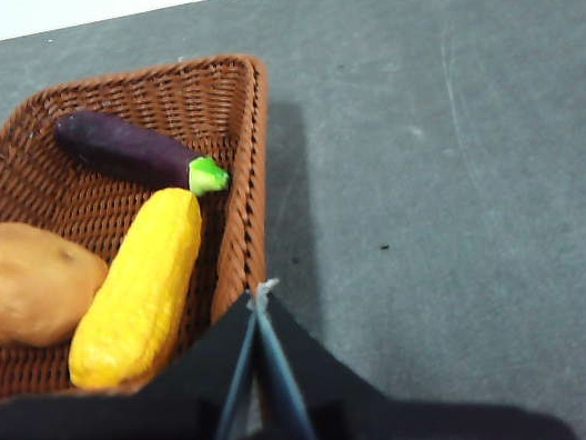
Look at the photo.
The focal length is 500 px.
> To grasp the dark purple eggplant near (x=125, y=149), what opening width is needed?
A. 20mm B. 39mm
B
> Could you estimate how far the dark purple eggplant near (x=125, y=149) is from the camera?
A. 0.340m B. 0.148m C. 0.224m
A
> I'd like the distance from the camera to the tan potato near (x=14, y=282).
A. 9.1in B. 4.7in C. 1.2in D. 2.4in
A
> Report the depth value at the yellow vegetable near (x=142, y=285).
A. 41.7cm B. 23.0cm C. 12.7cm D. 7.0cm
B
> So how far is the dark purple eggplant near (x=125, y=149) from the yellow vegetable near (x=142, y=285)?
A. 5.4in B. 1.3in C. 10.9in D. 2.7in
A
